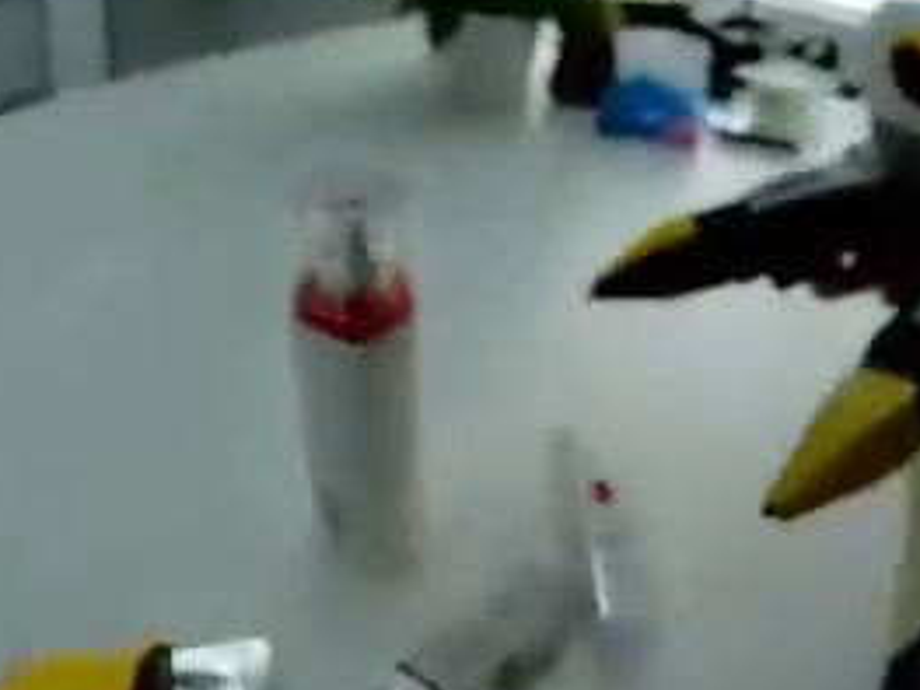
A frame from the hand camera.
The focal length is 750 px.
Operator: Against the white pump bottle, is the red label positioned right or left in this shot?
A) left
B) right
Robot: B)
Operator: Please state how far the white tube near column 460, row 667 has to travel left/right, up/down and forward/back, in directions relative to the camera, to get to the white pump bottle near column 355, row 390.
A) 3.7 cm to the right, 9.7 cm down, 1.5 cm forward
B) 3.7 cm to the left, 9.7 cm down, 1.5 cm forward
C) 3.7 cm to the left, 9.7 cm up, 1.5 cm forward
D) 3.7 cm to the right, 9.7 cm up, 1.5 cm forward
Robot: C)
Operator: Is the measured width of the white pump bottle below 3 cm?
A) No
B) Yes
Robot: A)
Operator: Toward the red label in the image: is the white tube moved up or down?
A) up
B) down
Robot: A)
